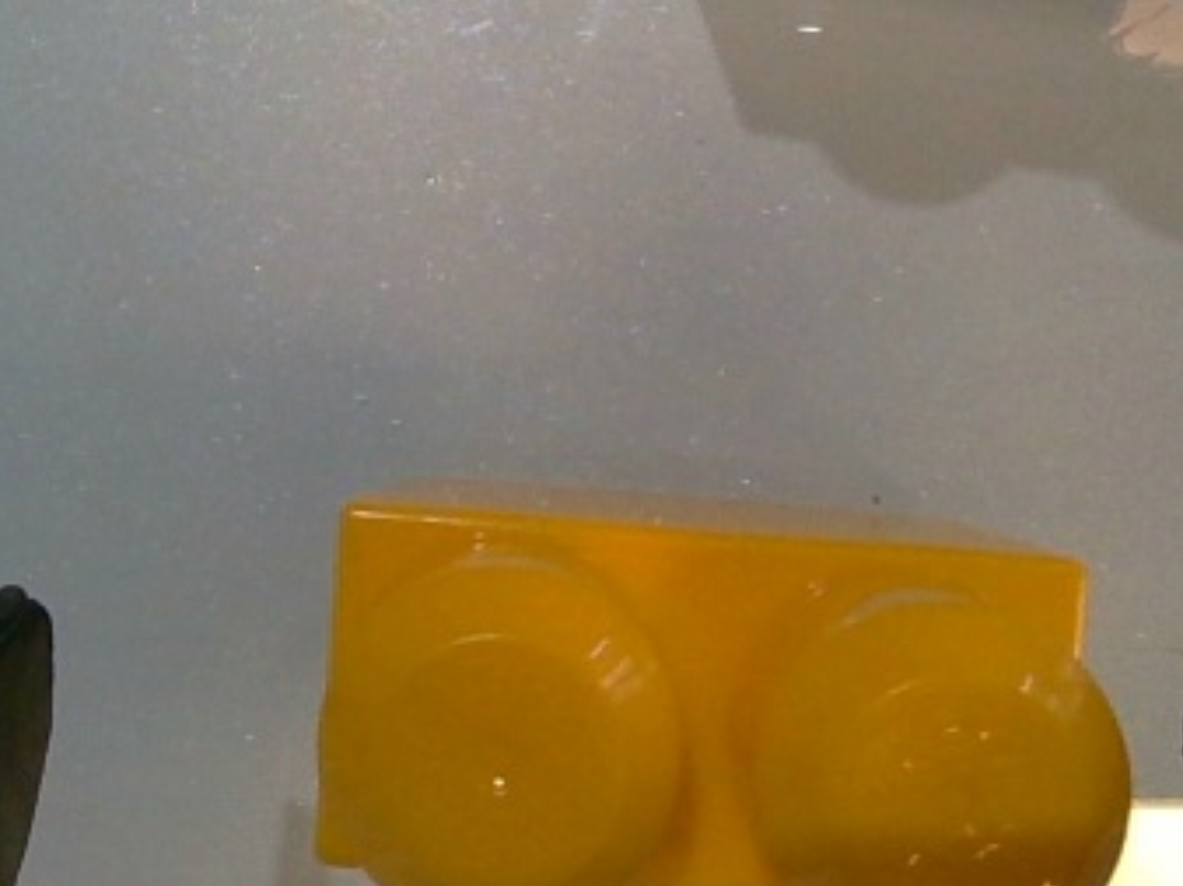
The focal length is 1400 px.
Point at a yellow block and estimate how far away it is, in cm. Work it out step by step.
Pixel: (838, 719)
Edges: (329, 690), (1126, 766)
Span in the image = sqrt((1126 - 329)^2 + (766 - 690)^2) = 801 px
True span ≈ 5.4 cm
Depth = focal length * true span / span in the image = 1400 * 5.4 / 801 = 9.4 cm
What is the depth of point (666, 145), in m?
0.160
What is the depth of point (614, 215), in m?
0.160
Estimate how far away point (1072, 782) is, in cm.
9.2
